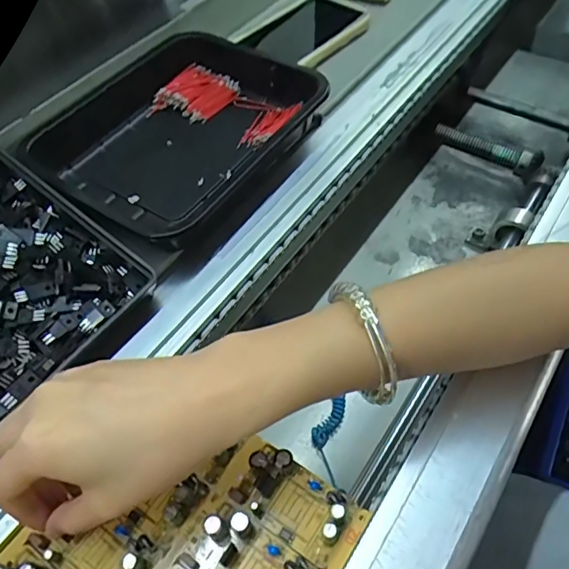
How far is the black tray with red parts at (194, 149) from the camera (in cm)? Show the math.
Edge pixels: (23, 158), (328, 82)
True span ≈ 25.7 cm
Span in the image = sqrt((328 - 23)^2 + (158 - 82)^2) = 314 px
Focal length ≈ 510 px
Depth = focal length * true span / span in the image = 510 * 25.7 / 314 = 41.7 cm
